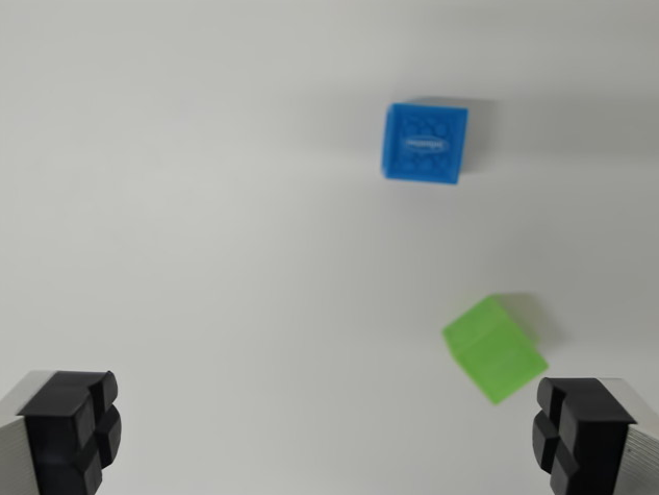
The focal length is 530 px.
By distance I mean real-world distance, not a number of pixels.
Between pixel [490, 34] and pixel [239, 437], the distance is 40.9 cm.
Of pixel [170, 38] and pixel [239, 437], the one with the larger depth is pixel [239, 437].
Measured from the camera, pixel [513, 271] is 44.6 cm away.
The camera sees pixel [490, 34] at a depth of 40.9 cm.
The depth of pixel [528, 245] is 44.1 cm.
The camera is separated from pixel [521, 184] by 43.1 cm.
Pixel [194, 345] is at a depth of 47.8 cm.
